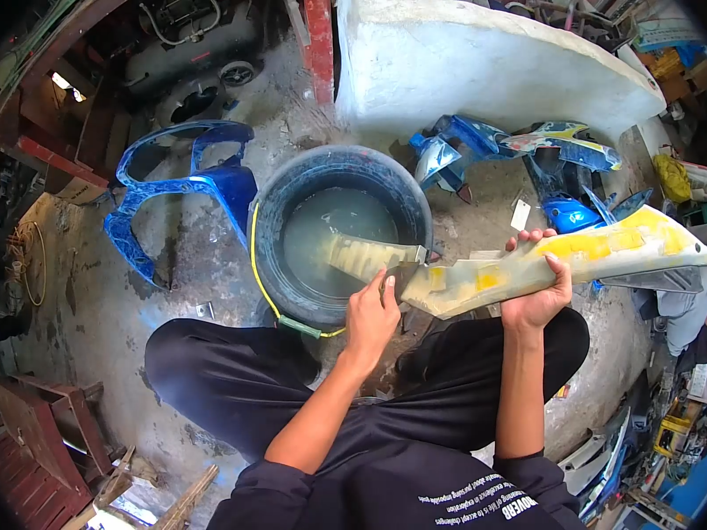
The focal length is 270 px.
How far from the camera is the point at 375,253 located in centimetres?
50.1

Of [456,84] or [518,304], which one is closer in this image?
[518,304]

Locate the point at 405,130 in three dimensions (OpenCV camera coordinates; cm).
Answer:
(13.9, -36.3, 66.2)

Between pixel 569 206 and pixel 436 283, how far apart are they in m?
0.632

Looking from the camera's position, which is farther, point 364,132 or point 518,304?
point 364,132

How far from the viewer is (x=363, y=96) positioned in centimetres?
47.6

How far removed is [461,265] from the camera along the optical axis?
1.135 ft

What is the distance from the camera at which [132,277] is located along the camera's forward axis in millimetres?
712

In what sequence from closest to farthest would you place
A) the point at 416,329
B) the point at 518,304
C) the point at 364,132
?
the point at 518,304
the point at 364,132
the point at 416,329

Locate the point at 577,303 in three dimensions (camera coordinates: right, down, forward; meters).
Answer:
(0.791, 0.129, 0.714)

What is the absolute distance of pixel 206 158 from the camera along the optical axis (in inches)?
29.00

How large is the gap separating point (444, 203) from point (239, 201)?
53.4 cm

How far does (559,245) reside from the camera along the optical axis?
9.80 inches

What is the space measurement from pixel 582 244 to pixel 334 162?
45.2 centimetres

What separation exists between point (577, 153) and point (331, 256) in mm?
819

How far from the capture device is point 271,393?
35.1cm

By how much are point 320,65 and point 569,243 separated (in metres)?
0.618

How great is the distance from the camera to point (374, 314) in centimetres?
37.4

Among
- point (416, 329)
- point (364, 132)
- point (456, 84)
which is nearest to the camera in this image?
point (456, 84)

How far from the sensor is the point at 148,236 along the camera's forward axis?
73.0 centimetres

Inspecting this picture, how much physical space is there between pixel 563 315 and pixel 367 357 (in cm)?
30.0

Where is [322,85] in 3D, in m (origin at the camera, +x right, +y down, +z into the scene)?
(-0.081, -0.469, 0.593)
